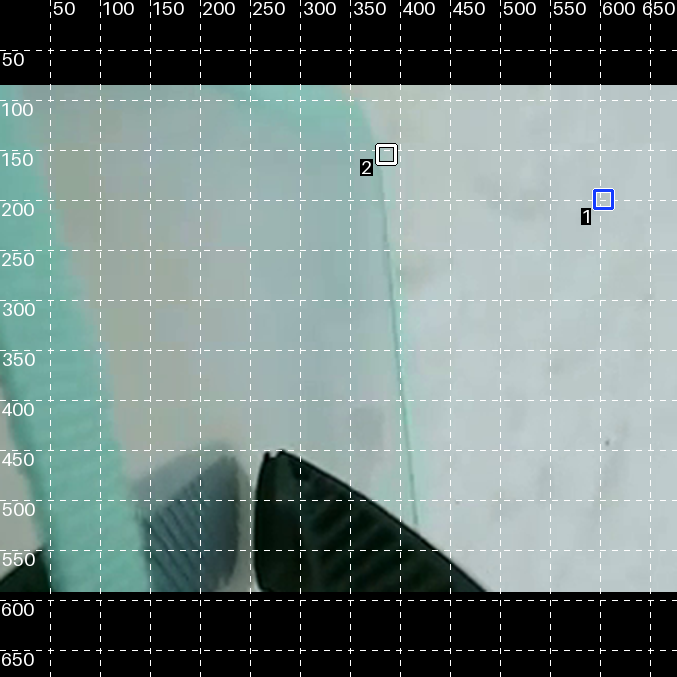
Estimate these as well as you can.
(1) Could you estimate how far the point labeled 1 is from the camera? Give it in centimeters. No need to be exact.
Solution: It's about 28 cm away.
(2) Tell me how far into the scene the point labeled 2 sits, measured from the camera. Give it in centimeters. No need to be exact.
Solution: 28 cm.
